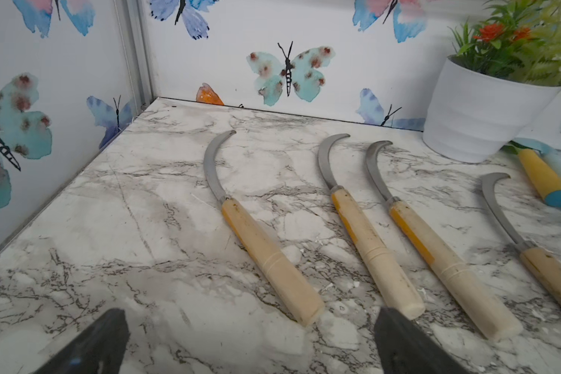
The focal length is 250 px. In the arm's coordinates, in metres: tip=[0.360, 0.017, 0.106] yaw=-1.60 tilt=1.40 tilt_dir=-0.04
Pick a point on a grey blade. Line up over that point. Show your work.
Grey blade: pixel (324, 148)
Going straight down, the gripper lands: below the image
Gap right in the image ~ 0.113 m
Gap up in the image ~ 0.259 m
Image right, in the arm's axes = (cos(yaw), sin(yaw)) = (cos(-1.60), sin(-1.60)) = (-0.029, -1.000)
Image up, in the arm's axes = (-sin(yaw), cos(yaw)) = (1.000, -0.029)
Move = gap right * image right + gap up * image up = 0.113 * (-0.029, -1.000) + 0.259 * (1.000, -0.029) = (0.256, -0.121) m
Goal = tip + move = (0.360, 0.017) + (0.256, -0.121) = (0.616, -0.104) m
Length of the move = sqrt(0.256**2 + (-0.121)**2) = 0.283 m
Lined up before moving (within 0.02 m)? 0.283 >= 0.02, so no
